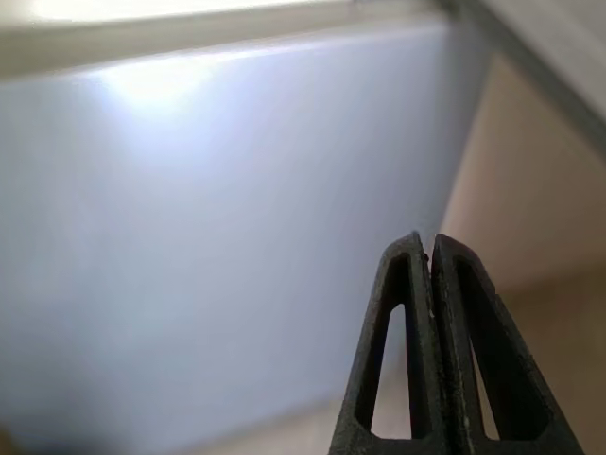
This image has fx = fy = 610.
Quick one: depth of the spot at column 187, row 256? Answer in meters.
0.705 meters or so.
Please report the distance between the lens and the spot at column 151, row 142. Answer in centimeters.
About 58.1 centimeters from the camera.
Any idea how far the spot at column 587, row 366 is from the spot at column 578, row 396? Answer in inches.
Approximately 3.3 inches.
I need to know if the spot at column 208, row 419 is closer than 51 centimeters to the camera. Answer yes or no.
no
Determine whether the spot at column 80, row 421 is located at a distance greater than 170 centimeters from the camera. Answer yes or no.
no
